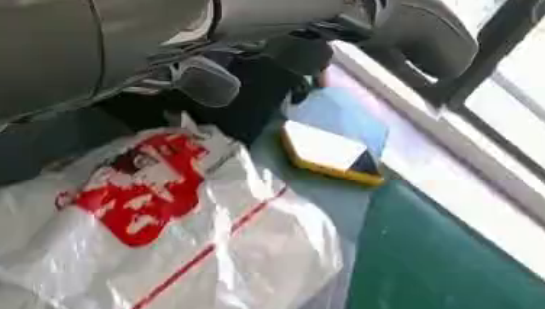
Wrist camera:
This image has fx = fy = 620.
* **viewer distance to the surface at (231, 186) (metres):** 0.439
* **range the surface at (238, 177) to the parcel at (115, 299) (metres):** 0.149
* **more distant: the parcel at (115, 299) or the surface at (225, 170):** surface at (225, 170)
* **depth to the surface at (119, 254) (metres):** 0.349
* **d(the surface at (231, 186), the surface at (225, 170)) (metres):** 0.018
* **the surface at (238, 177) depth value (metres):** 0.449
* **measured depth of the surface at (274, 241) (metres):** 0.418
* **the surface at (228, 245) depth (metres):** 0.391
